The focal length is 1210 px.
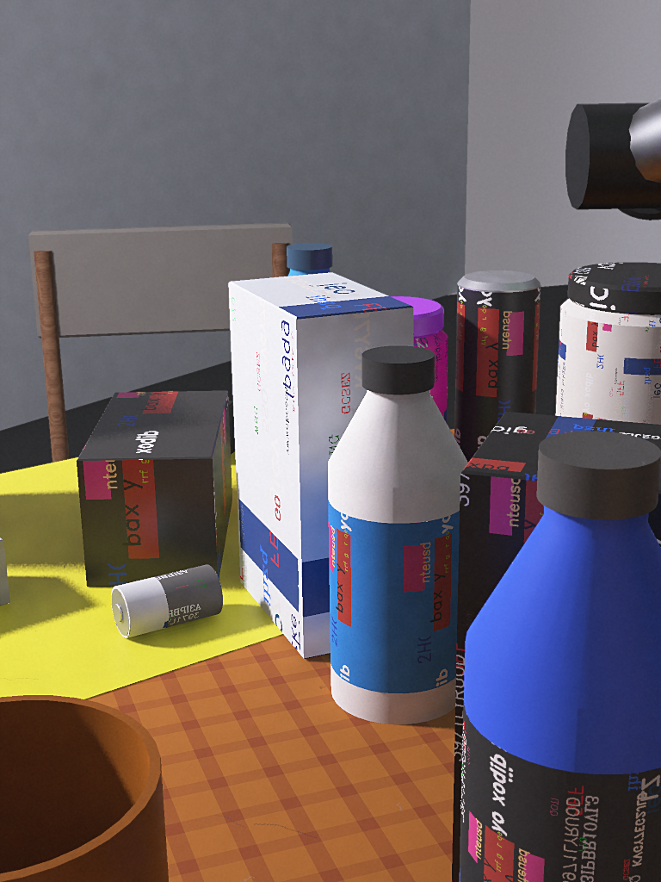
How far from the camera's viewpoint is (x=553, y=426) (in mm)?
401

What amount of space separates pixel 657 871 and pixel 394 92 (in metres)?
5.005

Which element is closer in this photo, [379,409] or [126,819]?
[126,819]

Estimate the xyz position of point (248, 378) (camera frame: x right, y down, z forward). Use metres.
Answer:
(-0.040, -0.031, 0.594)

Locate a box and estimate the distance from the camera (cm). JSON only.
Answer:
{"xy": [298, 430], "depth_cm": 53.7}

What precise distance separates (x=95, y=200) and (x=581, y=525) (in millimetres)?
3767

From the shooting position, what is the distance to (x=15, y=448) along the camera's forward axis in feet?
11.766

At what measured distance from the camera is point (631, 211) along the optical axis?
0.976m

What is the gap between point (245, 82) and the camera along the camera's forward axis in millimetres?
4338

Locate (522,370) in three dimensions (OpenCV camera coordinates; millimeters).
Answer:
(122, -45, 771)

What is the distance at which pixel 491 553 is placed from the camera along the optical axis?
0.366 metres

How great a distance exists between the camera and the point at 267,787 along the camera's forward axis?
1.560 feet

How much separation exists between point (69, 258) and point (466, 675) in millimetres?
1716

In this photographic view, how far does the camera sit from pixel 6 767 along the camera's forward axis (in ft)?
1.191

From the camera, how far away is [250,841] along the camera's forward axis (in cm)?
44.3

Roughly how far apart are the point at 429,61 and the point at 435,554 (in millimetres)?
5021

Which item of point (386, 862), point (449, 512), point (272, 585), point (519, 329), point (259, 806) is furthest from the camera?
point (519, 329)

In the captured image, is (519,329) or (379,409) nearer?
(379,409)

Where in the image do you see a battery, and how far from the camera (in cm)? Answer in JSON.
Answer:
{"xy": [166, 600], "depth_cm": 59.2}
